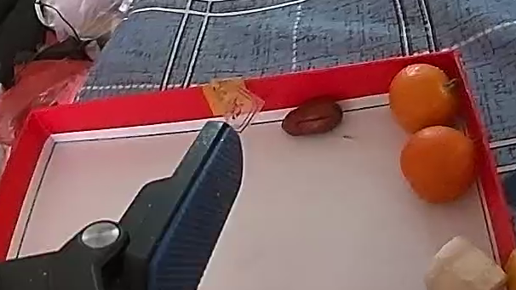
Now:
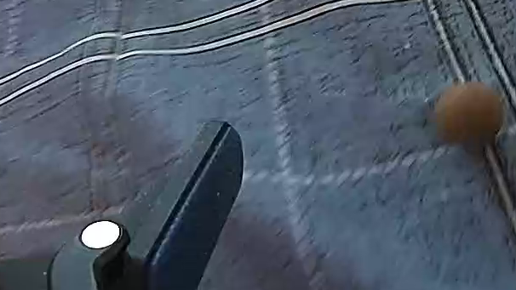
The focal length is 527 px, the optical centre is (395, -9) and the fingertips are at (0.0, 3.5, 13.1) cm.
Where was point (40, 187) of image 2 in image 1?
[353, 44]
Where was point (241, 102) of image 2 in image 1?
out of view
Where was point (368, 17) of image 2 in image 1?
out of view
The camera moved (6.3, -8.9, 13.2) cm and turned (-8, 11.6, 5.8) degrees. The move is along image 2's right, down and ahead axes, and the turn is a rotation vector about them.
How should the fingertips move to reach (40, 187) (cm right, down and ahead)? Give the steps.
In image 1: (353, 44)
Lens distortion: too large to triangulate
Depth ≈ 17.4 cm
Right of the camera ≈ -15.0 cm
Down from the camera ≈ 8.3 cm
From the fingertips = (right, down, depth) - fingertips = (-15.0, 8.3, 17.4) - (0.0, 3.5, 13.1) = (-15.0, 4.8, 4.3) cm
Between the fingers? no
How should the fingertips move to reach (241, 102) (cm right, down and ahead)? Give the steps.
In image 1: out of view, so can't triangulate
Depth ≈ 19.3 cm
Right of the camera ≈ -5.9 cm
Down from the camera ≈ 4.3 cm
From the fingertips = (right, down, depth) - fingertips = (-5.9, 4.3, 19.3) - (0.0, 3.5, 13.1) = (-5.9, 0.8, 6.2) cm
Between the fingers? no
